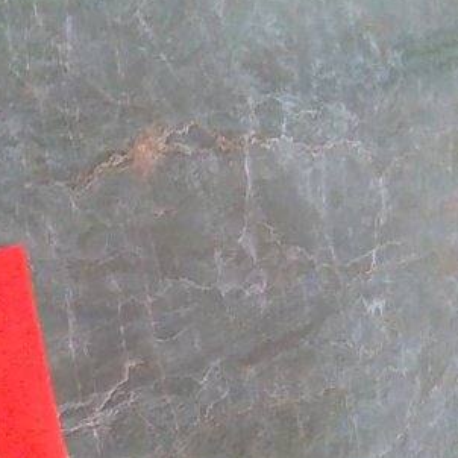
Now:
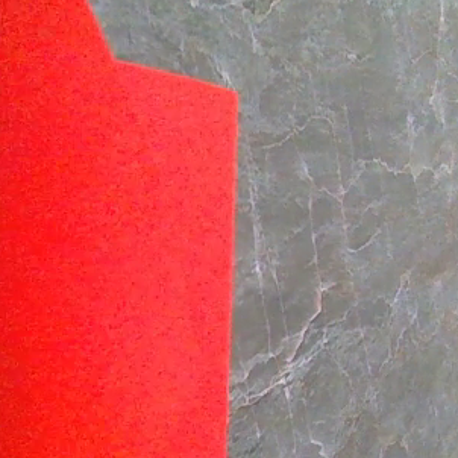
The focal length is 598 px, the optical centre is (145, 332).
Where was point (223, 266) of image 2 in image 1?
[40, 341]
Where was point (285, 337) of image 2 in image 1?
[94, 394]
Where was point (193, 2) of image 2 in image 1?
[26, 185]
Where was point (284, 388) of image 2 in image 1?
[92, 429]
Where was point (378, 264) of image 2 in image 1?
[185, 352]
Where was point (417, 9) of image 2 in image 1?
[224, 181]
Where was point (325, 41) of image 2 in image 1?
[135, 204]
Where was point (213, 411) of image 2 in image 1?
[28, 434]
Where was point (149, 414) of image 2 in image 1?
out of view
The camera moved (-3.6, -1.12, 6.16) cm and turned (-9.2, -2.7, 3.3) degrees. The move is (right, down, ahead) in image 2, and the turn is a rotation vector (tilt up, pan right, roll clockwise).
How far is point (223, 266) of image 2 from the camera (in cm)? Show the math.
Match in image 1: (40, 341)
Lens distortion: small
With the camera's turn undone = (40, 341) rotated by (9.2, 2.7, -3.3) degrees = (66, 250)
Shift in x = 66 - 223 = -157 px
Pixels from centre = 66 - 145 = -79 px
Depth = (focal length · move right - pixels from centre · move ahead) / shift = (598 · (-3.6) - (-79) · 6.16) / (-157) = (-2152.8 - (-486.64)) / (-157) = -1666.16 / (-157) = 10.6 cm
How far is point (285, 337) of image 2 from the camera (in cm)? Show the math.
Match in image 1: (94, 394)
Lens distortion: small
With the camera's turn undone = (94, 394) rotated by (9.2, 2.7, -3.3) degrees = (123, 300)
Shift in x = 123 - 285 = -162 px
Pixels from centre = 123 - 145 = -22 px
Depth = (focal length · move right - pixels from centre · move ahead) / shift = (598 · (-3.6) - (-22) · 6.16) / (-162) = (-2152.8 - (-135.52)) / (-162) = -2017.28 / (-162) = 12.5 cm
